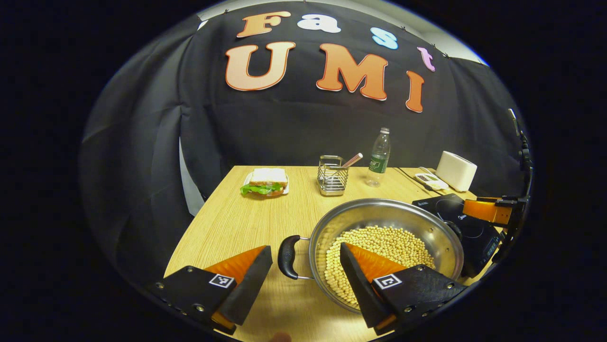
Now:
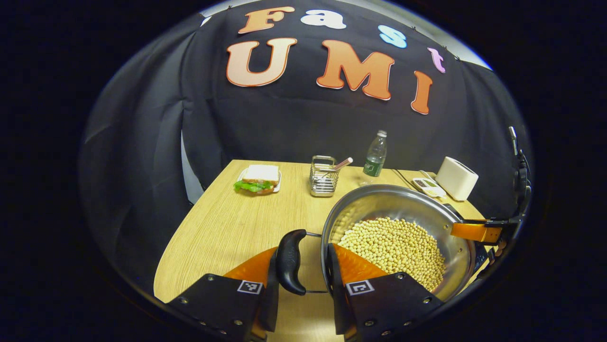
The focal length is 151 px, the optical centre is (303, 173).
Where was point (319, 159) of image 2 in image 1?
[326, 159]
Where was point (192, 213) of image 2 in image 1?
[197, 220]
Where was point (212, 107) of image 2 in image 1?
[210, 112]
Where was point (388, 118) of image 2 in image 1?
[386, 118]
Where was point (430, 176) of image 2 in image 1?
[430, 172]
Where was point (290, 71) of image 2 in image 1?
[290, 75]
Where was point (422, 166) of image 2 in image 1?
[421, 163]
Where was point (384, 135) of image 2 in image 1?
[387, 132]
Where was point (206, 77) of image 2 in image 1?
[204, 82]
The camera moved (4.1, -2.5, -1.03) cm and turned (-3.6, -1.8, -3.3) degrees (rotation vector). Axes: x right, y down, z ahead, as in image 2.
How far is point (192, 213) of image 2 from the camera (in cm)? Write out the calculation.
Match in image 1: (197, 220)
Lens distortion: too large to triangulate
Depth ~ 29.4 cm
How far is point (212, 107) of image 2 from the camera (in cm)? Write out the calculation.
Match in image 1: (210, 112)
Lens distortion: too large to triangulate
Depth ~ 59.8 cm
